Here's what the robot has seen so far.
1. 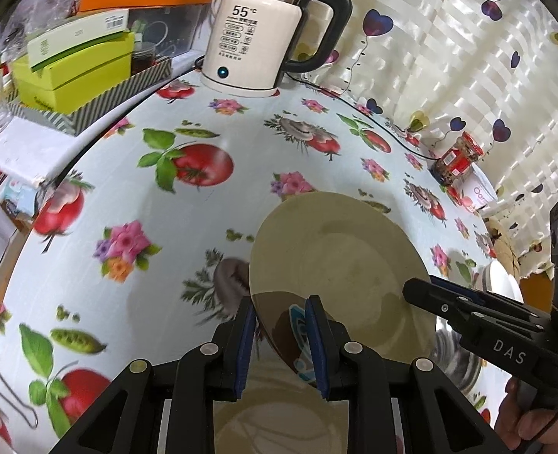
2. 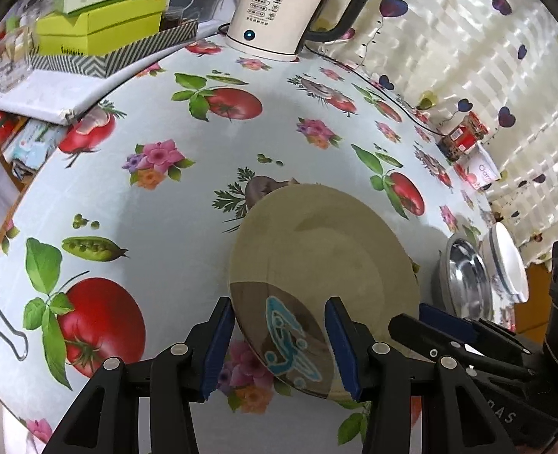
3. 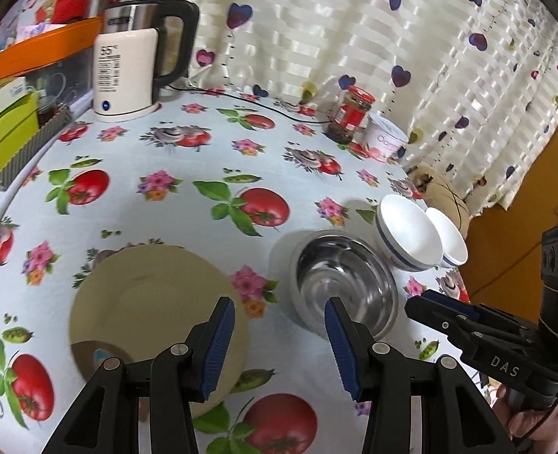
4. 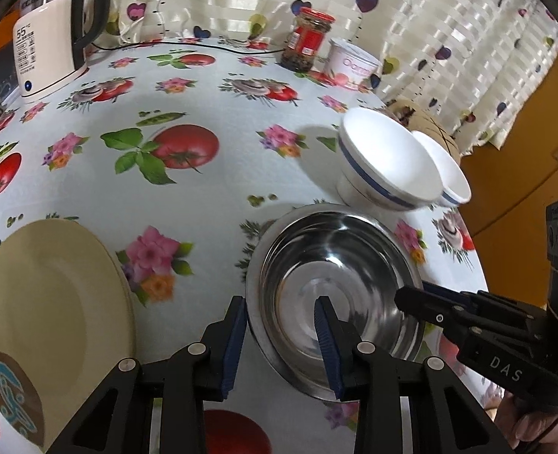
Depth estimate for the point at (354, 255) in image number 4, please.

~176 mm.

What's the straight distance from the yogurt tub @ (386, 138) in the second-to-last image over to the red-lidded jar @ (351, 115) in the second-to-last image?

~100 mm.

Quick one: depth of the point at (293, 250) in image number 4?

~156 mm.

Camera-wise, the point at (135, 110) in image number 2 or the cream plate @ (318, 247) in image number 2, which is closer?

The cream plate @ (318, 247) in image number 2.

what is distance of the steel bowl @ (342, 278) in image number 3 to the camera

~266 mm.

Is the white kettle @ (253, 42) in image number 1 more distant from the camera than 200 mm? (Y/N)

Y.

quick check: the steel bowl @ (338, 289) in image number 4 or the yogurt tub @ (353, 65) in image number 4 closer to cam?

The steel bowl.

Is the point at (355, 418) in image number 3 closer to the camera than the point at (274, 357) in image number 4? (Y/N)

N.

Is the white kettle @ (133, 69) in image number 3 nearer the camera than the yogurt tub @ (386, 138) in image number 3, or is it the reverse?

The white kettle.

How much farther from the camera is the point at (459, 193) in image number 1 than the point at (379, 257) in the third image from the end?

285 mm.

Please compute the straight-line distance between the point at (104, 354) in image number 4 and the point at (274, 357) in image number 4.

~91 mm.

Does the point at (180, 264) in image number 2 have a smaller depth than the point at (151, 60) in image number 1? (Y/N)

Y.

